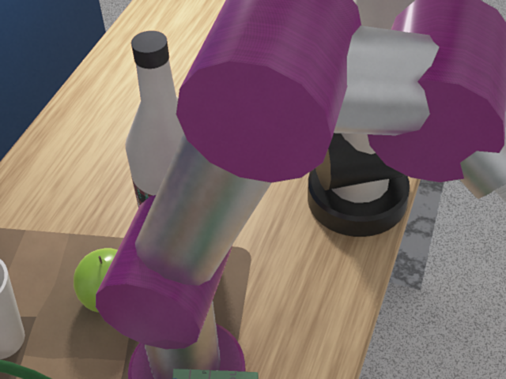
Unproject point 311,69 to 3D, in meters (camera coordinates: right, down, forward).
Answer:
(0.030, -0.060, 0.388)

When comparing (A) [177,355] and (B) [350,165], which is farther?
(B) [350,165]

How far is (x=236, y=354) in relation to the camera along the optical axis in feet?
2.42

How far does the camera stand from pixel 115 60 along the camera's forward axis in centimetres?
110.7

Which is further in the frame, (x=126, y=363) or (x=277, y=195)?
(x=277, y=195)

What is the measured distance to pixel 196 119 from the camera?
1.363 feet

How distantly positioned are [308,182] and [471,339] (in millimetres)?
997

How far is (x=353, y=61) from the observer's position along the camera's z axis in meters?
0.43

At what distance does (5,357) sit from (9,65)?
67.8cm

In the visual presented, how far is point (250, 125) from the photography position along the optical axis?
408 millimetres

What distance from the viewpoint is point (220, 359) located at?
2.409ft

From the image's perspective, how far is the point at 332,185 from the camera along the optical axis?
0.82 meters

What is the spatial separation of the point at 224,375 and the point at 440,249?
4.628 ft

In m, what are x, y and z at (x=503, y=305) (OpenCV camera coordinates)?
(0.579, 0.268, 1.782)

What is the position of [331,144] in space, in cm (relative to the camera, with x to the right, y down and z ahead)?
(8.1, -4.6, 79.1)

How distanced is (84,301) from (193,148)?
37.0 cm

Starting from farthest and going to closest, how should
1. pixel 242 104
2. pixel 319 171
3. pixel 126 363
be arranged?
pixel 319 171 > pixel 126 363 > pixel 242 104

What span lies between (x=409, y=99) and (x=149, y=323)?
0.889 ft

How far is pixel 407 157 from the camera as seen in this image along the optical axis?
0.50 meters

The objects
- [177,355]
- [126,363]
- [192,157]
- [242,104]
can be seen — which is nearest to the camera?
[242,104]

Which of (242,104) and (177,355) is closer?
(242,104)

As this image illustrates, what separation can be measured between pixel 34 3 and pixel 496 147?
1.06 meters

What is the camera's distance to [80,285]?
2.560 feet
